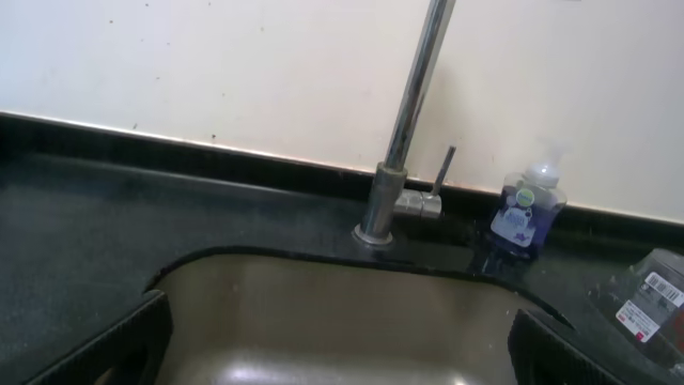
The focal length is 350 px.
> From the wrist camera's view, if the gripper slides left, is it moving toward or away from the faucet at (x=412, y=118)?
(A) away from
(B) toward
(A)
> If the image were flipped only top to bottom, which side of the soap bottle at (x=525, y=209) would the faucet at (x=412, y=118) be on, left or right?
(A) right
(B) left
(B)
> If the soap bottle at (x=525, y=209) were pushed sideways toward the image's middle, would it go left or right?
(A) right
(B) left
(B)
